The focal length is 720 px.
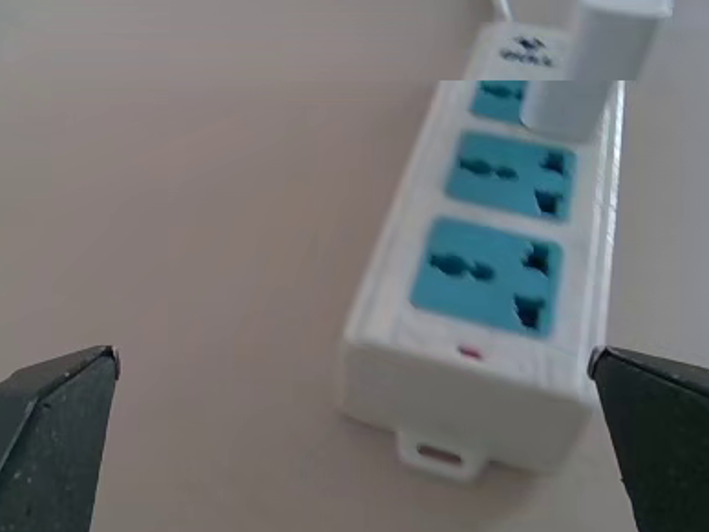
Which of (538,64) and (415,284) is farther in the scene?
(538,64)

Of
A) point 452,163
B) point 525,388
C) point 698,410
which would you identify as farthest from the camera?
point 452,163

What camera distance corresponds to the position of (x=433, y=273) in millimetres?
173

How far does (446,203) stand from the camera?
190 mm

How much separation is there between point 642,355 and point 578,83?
0.129 metres

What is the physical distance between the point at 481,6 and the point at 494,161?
169mm

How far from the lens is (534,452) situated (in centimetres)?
16.9

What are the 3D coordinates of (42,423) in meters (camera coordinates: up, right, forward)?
(-0.016, -0.032, 0.071)

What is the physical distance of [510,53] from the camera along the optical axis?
0.800ft

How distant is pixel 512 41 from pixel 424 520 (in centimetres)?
16.1

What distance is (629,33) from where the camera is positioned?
19.9 cm

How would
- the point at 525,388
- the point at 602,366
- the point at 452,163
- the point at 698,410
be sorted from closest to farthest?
the point at 698,410 → the point at 602,366 → the point at 525,388 → the point at 452,163

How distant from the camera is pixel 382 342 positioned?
0.521 ft

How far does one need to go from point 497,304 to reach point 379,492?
0.054 m

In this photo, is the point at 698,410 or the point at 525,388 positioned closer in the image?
the point at 698,410

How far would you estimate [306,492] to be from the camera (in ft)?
0.564

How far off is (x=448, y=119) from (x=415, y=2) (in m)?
0.150

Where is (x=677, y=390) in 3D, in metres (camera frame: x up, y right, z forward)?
(-0.014, 0.036, 0.084)

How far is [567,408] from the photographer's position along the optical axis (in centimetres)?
15.7

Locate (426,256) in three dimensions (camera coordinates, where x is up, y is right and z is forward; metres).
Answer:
(0.002, 0.017, 0.176)

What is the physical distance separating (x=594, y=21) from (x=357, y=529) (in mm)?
143

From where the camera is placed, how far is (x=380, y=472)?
7.00 inches
